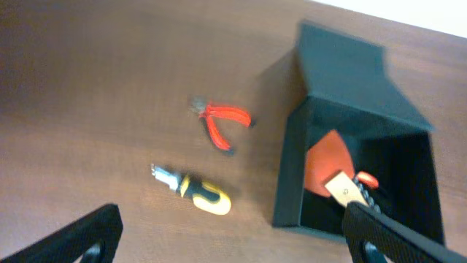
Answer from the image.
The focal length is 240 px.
| closer to camera (the pliers vs the screwdriver) | screwdriver |
| the screwdriver width (real) (cm) | 2.7 |
| the pliers at (229, 112) ↔ the screwdriver at (211, 200) distance (cm) | 14.1 |
| the screwdriver len (cm) | 12.0 |
